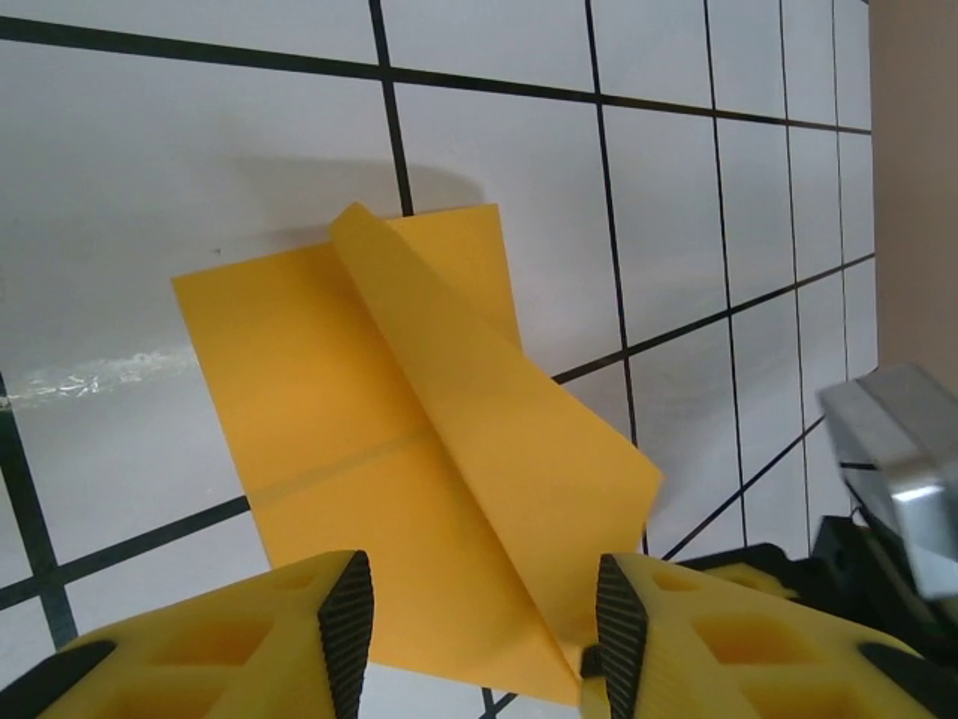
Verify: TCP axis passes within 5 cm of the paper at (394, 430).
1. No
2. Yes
2. Yes
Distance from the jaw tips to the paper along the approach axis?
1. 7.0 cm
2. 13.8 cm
1. 7.0 cm
